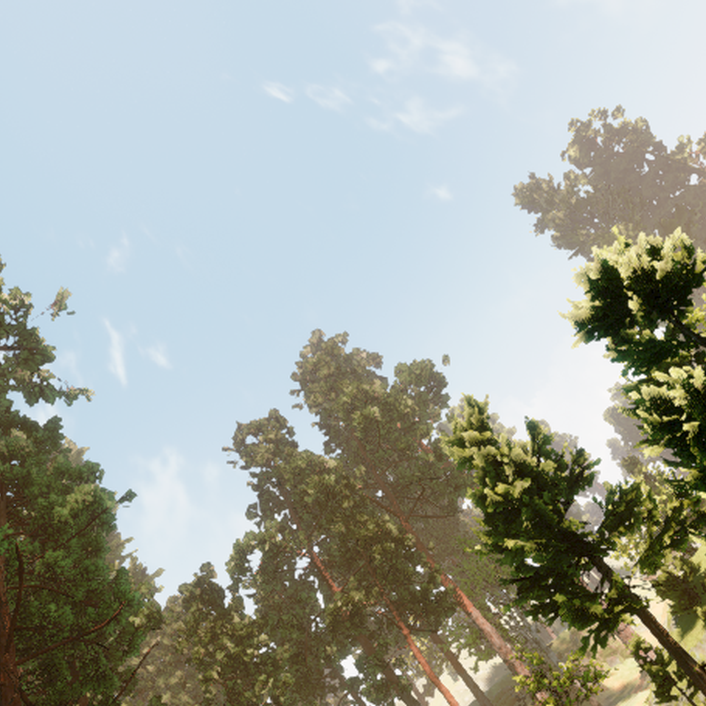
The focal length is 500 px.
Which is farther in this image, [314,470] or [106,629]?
[314,470]

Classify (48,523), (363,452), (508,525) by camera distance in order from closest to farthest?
(508,525), (48,523), (363,452)

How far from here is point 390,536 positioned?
122ft

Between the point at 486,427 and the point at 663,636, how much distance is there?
25.3 feet

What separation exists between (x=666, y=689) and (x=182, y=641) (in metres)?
27.5

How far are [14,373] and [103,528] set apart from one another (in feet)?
43.5

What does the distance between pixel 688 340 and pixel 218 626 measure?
34483 mm

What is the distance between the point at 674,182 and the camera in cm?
7741

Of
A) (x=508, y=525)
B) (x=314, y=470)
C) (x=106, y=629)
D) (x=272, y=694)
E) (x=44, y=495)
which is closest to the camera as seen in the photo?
(x=508, y=525)

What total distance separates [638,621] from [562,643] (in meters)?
8.93

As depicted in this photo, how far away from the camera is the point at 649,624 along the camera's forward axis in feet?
39.4

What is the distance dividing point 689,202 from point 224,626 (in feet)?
281

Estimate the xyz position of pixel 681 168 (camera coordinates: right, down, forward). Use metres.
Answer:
(51.32, -28.30, 76.48)

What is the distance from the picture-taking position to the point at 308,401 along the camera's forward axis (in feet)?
164

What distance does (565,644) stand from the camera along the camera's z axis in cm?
5306

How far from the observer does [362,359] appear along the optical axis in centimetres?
6954

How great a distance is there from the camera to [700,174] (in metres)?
74.4

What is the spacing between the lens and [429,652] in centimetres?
5350

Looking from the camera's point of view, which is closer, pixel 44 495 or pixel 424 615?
pixel 44 495

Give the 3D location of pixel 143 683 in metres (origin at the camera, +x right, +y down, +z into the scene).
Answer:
(-19.88, 31.72, 46.14)

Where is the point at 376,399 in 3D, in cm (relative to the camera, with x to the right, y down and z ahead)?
(251, 497, 5000)

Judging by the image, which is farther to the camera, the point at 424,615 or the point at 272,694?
the point at 424,615

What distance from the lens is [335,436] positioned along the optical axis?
5048cm
